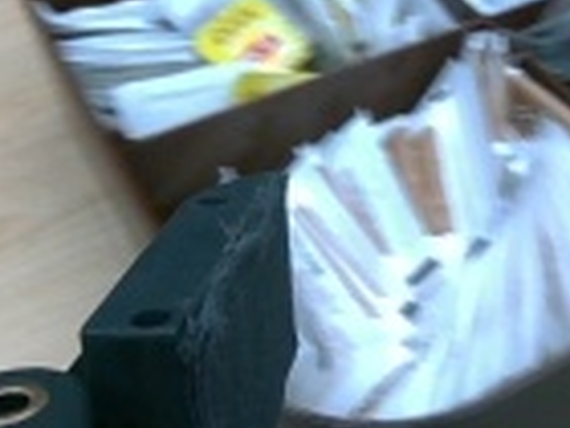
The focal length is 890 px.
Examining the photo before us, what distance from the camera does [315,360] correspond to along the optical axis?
0.711 ft

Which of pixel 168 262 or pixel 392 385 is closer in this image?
pixel 168 262

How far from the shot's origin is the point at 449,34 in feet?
0.915

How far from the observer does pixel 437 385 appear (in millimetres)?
208

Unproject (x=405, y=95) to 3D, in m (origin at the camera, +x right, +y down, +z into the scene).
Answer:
(0.039, -0.038, 0.284)

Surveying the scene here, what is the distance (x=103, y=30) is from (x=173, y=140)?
0.242ft

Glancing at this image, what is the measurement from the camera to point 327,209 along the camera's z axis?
25.4cm

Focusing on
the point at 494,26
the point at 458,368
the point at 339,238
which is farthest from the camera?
the point at 494,26

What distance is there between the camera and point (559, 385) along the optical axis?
0.184 m

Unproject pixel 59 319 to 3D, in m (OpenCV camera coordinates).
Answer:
(-0.067, 0.033, 0.288)

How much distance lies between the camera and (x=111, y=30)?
0.318m

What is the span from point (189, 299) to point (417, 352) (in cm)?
14.3

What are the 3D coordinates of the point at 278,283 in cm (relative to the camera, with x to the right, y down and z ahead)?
(0.0, 0.8, 10.5)

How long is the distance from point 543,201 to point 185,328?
166 millimetres

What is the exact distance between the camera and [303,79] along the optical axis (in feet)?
0.954

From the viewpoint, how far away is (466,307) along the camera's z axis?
219mm

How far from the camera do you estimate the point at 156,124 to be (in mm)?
276

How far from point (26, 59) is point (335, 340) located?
0.737 ft

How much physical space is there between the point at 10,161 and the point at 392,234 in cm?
16.2

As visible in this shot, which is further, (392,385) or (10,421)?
(392,385)

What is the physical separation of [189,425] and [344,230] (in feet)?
0.563

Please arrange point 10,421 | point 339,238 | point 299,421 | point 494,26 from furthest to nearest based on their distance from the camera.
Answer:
1. point 494,26
2. point 339,238
3. point 299,421
4. point 10,421

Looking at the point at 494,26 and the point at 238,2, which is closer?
the point at 494,26
